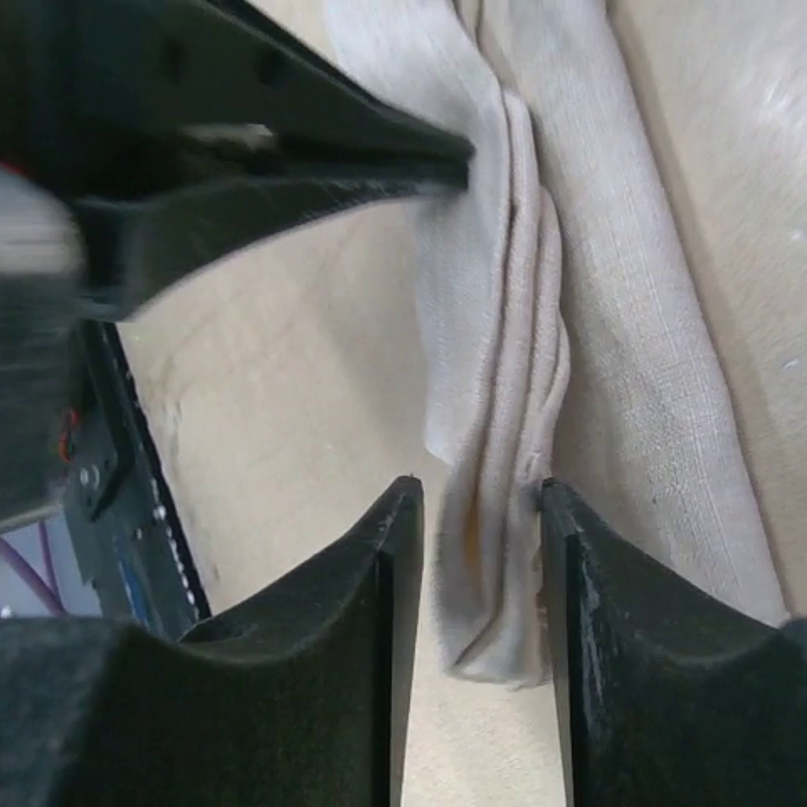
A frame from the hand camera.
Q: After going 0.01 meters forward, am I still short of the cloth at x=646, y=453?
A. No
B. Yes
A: B
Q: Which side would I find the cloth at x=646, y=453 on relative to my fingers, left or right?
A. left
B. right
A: B
